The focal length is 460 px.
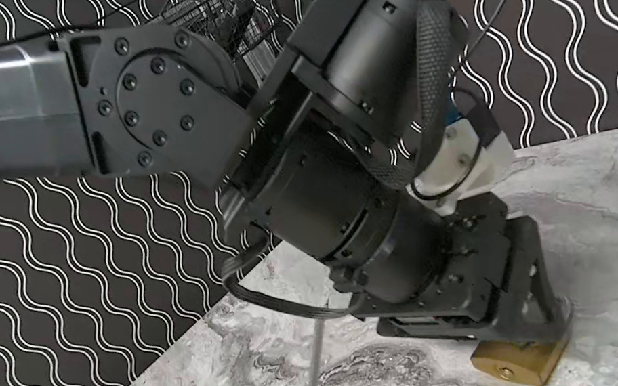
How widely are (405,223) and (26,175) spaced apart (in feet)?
0.59

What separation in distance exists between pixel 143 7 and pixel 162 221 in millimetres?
332

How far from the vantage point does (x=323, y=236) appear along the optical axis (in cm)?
21.9

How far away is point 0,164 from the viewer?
20.1 cm

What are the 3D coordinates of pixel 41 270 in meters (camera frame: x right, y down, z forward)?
(-0.405, 0.111, 0.662)

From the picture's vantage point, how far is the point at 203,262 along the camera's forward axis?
2.626 feet

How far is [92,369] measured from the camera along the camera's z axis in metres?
0.68

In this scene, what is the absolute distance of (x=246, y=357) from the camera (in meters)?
0.52

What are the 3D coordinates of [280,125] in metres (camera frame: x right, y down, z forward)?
(-0.014, -0.027, 0.213)

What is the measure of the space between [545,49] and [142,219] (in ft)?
2.01

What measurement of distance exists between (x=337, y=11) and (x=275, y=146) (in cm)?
5.9

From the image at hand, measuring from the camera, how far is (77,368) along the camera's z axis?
0.67m

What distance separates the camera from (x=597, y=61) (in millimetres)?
511

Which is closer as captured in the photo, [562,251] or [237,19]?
[562,251]

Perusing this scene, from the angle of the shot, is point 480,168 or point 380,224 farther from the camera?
point 480,168

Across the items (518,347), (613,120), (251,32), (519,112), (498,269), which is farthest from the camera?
(251,32)

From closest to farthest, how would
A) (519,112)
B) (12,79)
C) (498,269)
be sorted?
(12,79) → (498,269) → (519,112)

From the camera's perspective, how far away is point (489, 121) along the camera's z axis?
30.6 centimetres

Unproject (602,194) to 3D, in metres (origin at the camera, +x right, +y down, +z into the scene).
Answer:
(0.250, 0.004, 0.402)

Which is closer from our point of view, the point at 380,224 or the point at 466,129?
the point at 380,224

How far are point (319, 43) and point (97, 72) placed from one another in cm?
9.3

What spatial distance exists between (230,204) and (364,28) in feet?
0.32

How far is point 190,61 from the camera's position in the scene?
0.643 feet
